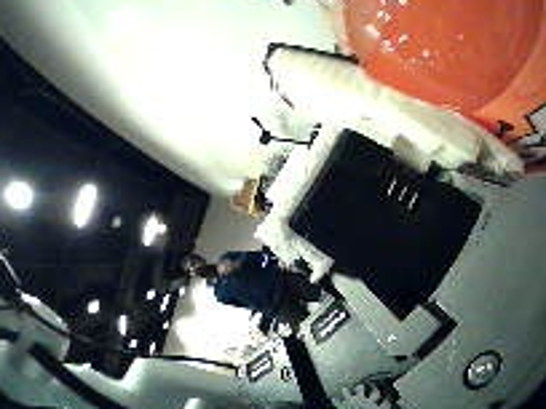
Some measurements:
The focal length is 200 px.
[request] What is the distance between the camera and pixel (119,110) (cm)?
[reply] Its depth is about 178.0 centimeters.
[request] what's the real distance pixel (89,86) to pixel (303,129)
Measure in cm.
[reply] approx 213.7 centimeters
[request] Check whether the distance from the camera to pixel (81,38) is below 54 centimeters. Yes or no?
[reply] no
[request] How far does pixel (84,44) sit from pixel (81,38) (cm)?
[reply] Straight line: 5.8 centimeters.
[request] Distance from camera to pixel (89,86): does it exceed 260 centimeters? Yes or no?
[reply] no
